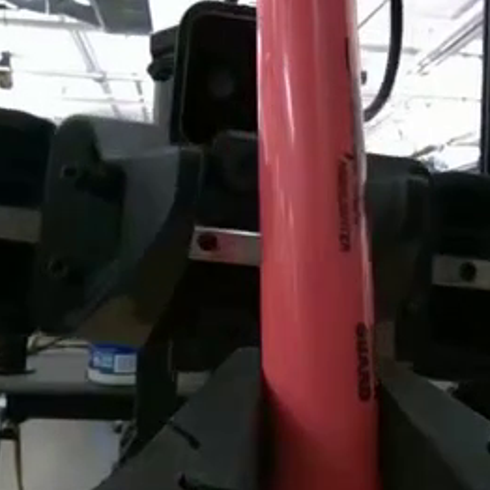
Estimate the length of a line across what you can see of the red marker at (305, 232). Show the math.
True size ≈ 1.7 cm
Edge pixels: (261, 233), (368, 231)
Size in pixels = √((368 − 261)² + (233 − 231)²) = 107 px
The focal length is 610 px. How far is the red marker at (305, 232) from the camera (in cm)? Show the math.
Depth = focal length × true size ÷ size in pixels = 610 × 1.7 ÷ 107 = 9.7 cm
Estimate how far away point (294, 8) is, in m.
0.098
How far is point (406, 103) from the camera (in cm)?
485.3
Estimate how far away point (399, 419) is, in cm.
8.7
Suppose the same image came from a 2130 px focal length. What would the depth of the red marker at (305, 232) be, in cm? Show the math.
Depth = focal length × true size ÷ size in pixels = 2130 × 1.7 ÷ 107 = 33.8 cm
